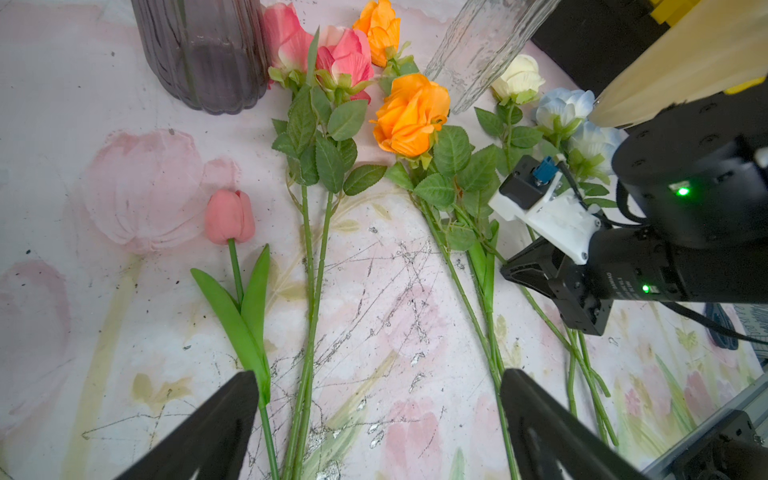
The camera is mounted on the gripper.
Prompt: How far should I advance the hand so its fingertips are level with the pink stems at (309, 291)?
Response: Approximately 5.4 inches.

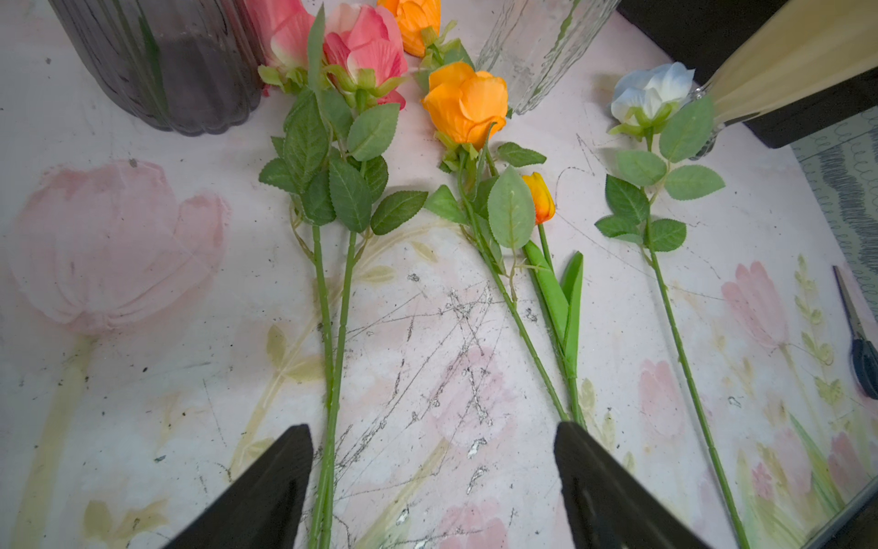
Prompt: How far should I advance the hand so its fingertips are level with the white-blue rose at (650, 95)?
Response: Approximately 12.1 inches.

